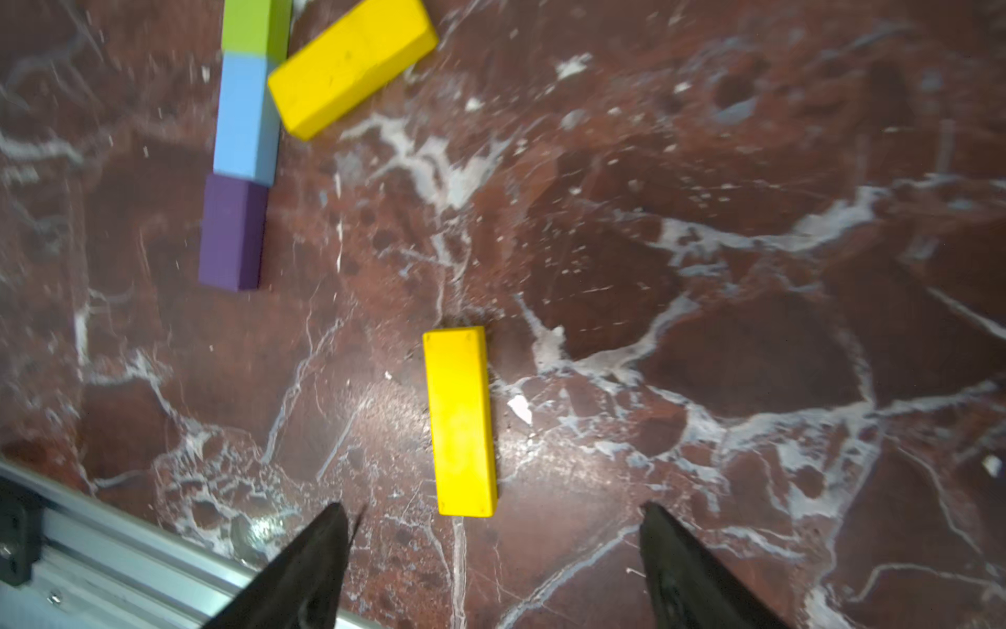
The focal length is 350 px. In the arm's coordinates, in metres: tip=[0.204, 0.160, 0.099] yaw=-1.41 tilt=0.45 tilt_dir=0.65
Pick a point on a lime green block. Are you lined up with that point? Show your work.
Lime green block: at (256, 20)
Where the gripper would land: (534, 404)
Offset right in the picture ≈ -0.151 m
Offset up in the picture ≈ 0.192 m
Picture right, in the arm's axes = (cos(yaw), sin(yaw)) = (cos(-1.41), sin(-1.41)) = (0.160, -0.987)
Picture up, in the arm's axes = (-sin(yaw), cos(yaw)) = (0.987, 0.160)
Move = offset right × picture right + offset up × picture up = -0.151 × (0.160, -0.987) + 0.192 × (0.987, 0.160) = (0.165, 0.180) m
Goal = tip + move = (0.204, 0.160) + (0.165, 0.180) = (0.369, 0.340) m
Distance to move = √(0.165² + 0.180²) = 0.244 m
Lined up (within 0.02 m)? 0.244 ≥ 0.02, so no
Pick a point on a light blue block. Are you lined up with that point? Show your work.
Light blue block: at (249, 116)
Where the gripper would land: (534, 404)
Offset right in the picture ≈ -0.158 m
Offset up in the picture ≈ 0.145 m
Picture right, in the arm's axes = (cos(yaw), sin(yaw)) = (cos(-1.41), sin(-1.41)) = (0.160, -0.987)
Picture up, in the arm's axes = (-sin(yaw), cos(yaw)) = (0.987, 0.160)
Move = offset right × picture right + offset up × picture up = -0.158 × (0.160, -0.987) + 0.145 × (0.987, 0.160) = (0.118, 0.179) m
Goal = tip + move = (0.204, 0.160) + (0.118, 0.179) = (0.322, 0.339) m
Distance to move = √(0.118² + 0.179²) = 0.214 m
Lined up (within 0.02 m)? 0.214 ≥ 0.02, so no
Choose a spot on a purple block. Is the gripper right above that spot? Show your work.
Purple block: at (236, 199)
Where the gripper would land: (534, 404)
Offset right in the picture ≈ -0.169 m
Offset up in the picture ≈ 0.103 m
Picture right, in the arm's axes = (cos(yaw), sin(yaw)) = (cos(-1.41), sin(-1.41)) = (0.160, -0.987)
Picture up, in the arm's axes = (-sin(yaw), cos(yaw)) = (0.987, 0.160)
Move = offset right × picture right + offset up × picture up = -0.169 × (0.160, -0.987) + 0.103 × (0.987, 0.160) = (0.075, 0.183) m
Goal = tip + move = (0.204, 0.160) + (0.075, 0.183) = (0.279, 0.343) m
Distance to move = √(0.075² + 0.183²) = 0.198 m
Lined up (within 0.02 m)? 0.198 ≥ 0.02, so no
